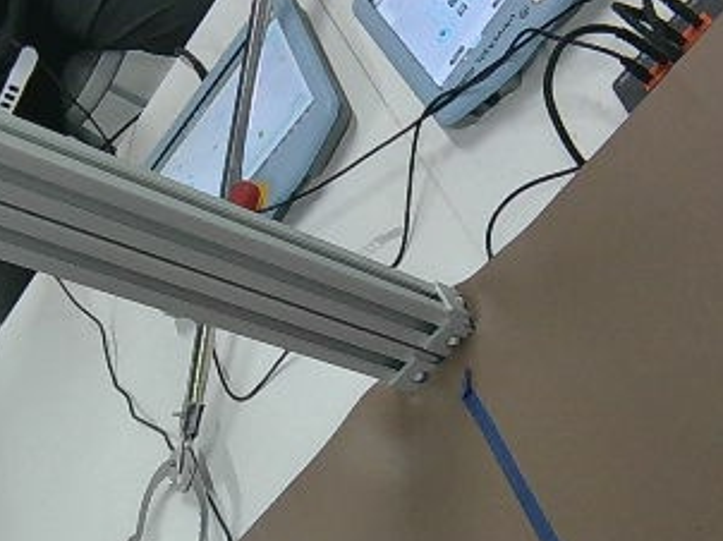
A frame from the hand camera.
Of point (396, 8) and point (611, 470), nearest the camera position is point (611, 470).
Measured in 3D, the distance from point (527, 180) to point (659, 94) is 21.2cm.
Out of point (527, 180) and point (199, 61), the one further from the camera is point (199, 61).
Point (468, 508) appears at a camera distance of 64.4cm.
From the lens, point (659, 94) is about 62.9cm away.
The camera's distance to point (345, 77) comes out to 104.6cm.
Taking depth into account, point (199, 61) and point (345, 77) are 26.6cm apart.
